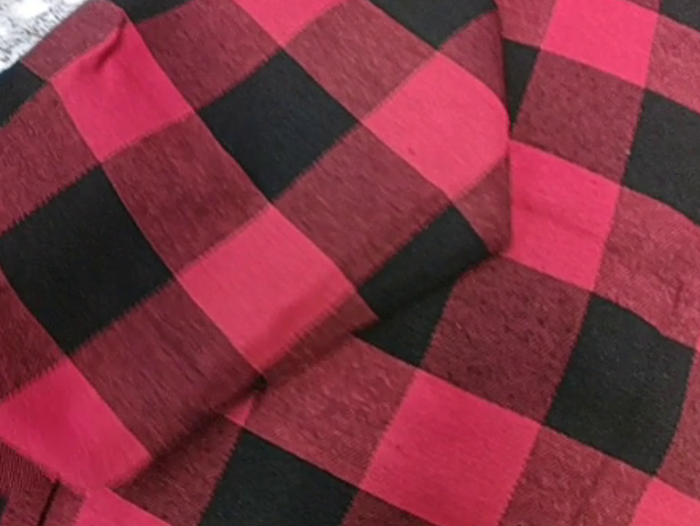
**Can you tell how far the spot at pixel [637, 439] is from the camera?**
13.7 centimeters

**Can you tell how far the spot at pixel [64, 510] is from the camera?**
15.9 centimeters

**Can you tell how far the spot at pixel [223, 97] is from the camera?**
17.3 centimeters

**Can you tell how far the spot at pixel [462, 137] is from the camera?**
15.6 centimeters

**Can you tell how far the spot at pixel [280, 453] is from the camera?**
15.5 centimeters

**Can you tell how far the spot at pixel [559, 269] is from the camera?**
15.6 centimeters

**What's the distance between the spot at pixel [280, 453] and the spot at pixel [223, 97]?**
11.5 centimeters

